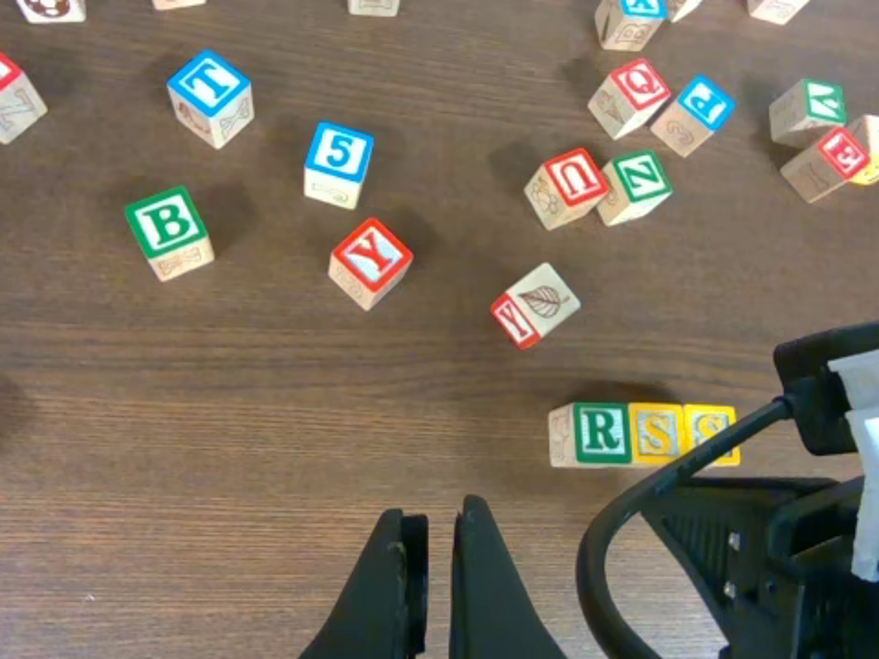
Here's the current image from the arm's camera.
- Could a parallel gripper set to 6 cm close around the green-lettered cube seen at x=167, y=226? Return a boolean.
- true
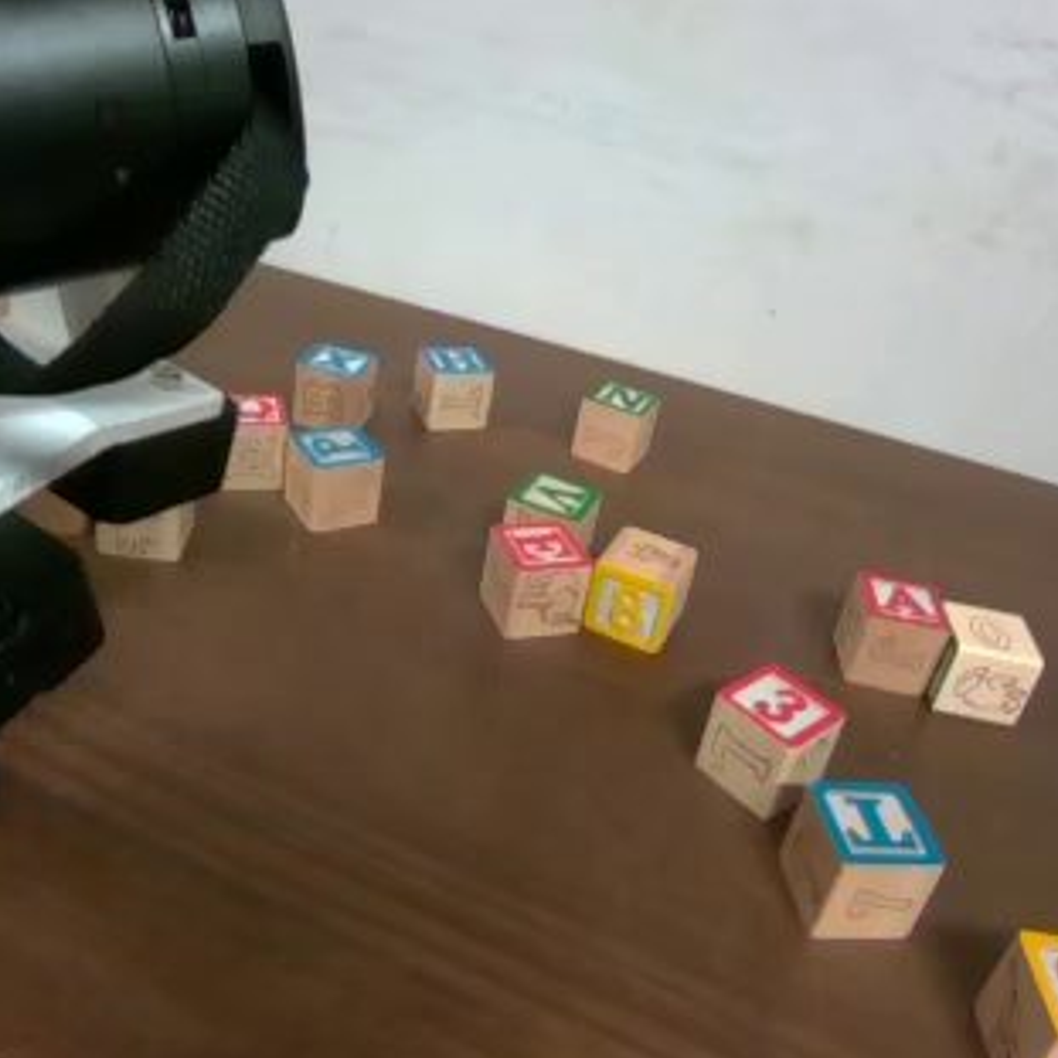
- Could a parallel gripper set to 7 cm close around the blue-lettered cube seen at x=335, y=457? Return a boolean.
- true
